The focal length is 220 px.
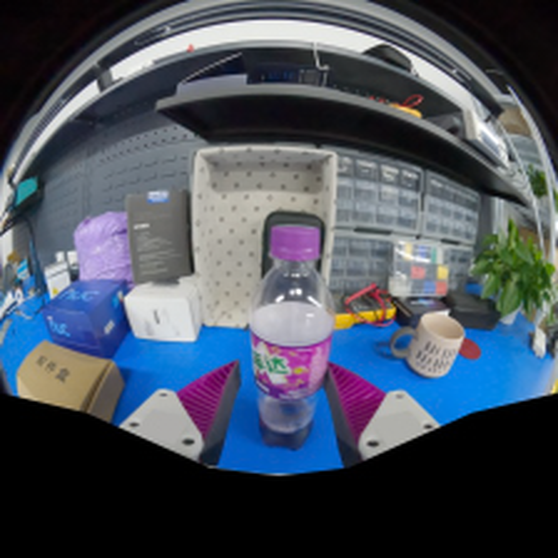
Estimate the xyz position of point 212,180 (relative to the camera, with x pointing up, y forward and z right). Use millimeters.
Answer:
(198, 398, -135)

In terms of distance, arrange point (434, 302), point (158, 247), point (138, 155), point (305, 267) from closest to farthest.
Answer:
point (305, 267)
point (158, 247)
point (434, 302)
point (138, 155)

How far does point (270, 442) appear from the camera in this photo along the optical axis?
19.0 cm

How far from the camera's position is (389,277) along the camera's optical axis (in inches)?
18.34

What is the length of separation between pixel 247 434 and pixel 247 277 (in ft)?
1.09

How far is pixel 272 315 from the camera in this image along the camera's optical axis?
125mm

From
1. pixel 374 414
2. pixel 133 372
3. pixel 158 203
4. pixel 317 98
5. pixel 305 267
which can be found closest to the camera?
pixel 374 414

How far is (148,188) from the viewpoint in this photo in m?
0.56

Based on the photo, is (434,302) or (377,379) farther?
(434,302)

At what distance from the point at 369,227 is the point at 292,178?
0.689ft

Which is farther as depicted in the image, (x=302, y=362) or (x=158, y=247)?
(x=158, y=247)

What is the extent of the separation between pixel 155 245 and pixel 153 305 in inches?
5.08

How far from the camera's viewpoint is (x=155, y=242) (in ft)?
1.30

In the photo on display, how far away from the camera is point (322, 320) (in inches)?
4.93

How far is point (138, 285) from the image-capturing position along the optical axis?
0.40 metres

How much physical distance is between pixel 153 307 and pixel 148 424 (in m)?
0.34

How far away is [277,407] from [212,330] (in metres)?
0.31

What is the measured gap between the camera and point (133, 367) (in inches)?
11.53

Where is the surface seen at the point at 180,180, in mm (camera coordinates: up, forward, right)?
(294, 561, -298)

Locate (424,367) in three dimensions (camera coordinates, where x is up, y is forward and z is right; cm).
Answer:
(-14.6, 27.5, 23.8)

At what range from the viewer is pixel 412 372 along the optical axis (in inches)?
11.84

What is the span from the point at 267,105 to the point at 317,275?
1.179 feet

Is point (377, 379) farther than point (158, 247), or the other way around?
point (158, 247)
